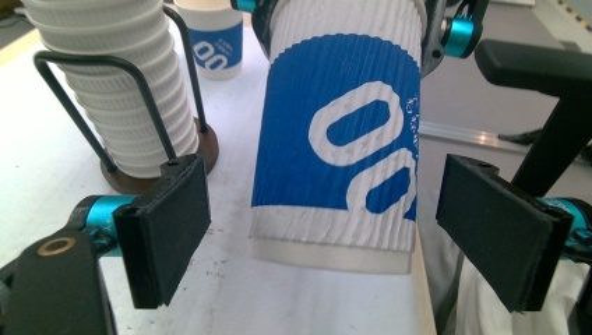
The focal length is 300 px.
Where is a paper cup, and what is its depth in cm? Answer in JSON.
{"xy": [334, 186], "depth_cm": 8.6}
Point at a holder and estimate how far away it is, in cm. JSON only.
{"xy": [129, 184], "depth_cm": 26.4}
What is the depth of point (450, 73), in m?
1.474
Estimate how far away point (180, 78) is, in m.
0.245
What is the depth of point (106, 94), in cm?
20.4
